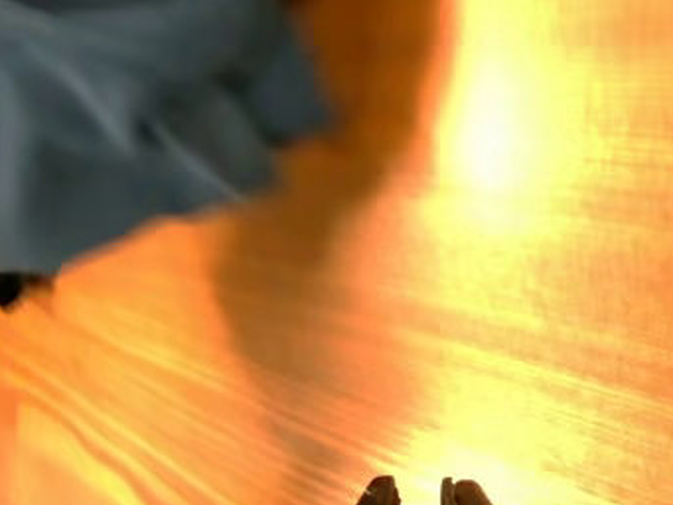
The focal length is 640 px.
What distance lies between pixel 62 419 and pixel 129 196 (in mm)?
344

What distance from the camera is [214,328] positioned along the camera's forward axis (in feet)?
1.347

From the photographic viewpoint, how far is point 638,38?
8.92 inches

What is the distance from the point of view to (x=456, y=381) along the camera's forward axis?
0.287 metres

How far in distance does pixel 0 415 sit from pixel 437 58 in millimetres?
549

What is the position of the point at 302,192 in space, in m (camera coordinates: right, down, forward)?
(-0.017, -0.032, 0.353)

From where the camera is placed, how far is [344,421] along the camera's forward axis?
337 millimetres

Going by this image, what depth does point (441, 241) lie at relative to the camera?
0.954ft

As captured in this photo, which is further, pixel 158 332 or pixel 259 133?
pixel 158 332

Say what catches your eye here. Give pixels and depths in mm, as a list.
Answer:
- shirt (66, 97): 261 mm

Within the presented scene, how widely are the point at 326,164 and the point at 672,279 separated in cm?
18.3

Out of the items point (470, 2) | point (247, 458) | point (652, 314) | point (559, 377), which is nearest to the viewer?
point (652, 314)

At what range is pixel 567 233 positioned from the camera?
0.813 feet

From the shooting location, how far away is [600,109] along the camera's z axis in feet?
0.779

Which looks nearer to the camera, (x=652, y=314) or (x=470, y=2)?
(x=652, y=314)

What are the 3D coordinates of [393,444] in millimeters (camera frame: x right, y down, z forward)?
(29, 95, 314)

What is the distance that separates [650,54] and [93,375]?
449 millimetres

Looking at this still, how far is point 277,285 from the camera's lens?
1.210ft
